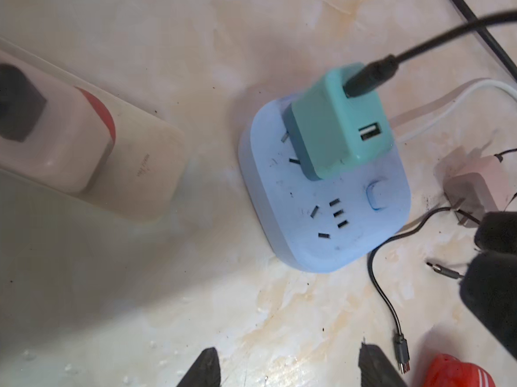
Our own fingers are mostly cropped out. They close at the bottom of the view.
1. Along the direction of approach, how far does the teal charger seen at column 339, row 125 lie ahead of the tips?
about 60 mm
2. Quick one: fingertip distance to the blue socket block seen at column 317, row 233?
about 78 mm
3. For alignment with the teal charger seen at column 339, row 125, what lateral step should the arm take?
right 22 mm
4. Does the hand have to go higher or lower in its camera image to point at the teal charger seen at column 339, row 125?
up
